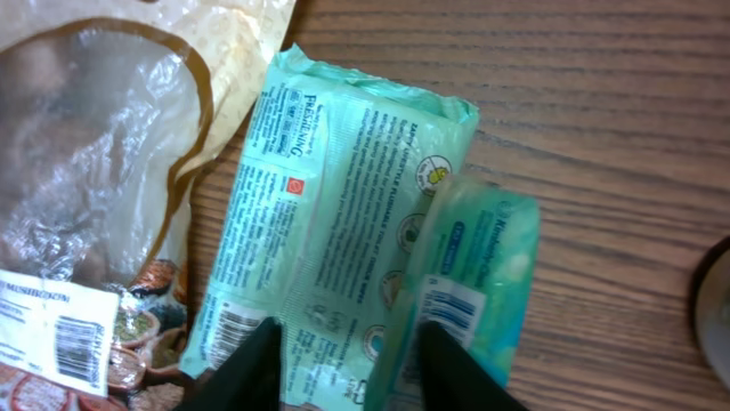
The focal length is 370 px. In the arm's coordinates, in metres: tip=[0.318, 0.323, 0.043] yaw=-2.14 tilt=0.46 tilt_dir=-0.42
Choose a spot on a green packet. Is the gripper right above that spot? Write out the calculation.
Green packet: at (468, 280)
Spot straight below the gripper: (367, 313)
Error right in the image ≈ 0.026 m
Error up in the image ≈ 0.017 m
Image right, in the arm's axes = (cos(yaw), sin(yaw)) = (cos(-2.14), sin(-2.14)) = (-0.539, -0.842)
Image up, in the arm's axes = (-sin(yaw), cos(yaw)) = (0.842, -0.539)
Move = error right * image right + error up * image up = 0.026 * (-0.539, -0.842) + 0.017 * (0.842, -0.539) = (0.000, -0.031) m
Goal = tip + move = (0.318, 0.323) + (0.000, -0.031) = (0.318, 0.292) m
Distance to move = sqrt(0.000^2 + (-0.031)^2) = 0.031 m
Lined up (within 0.02 m)? 0.031 >= 0.02, so no
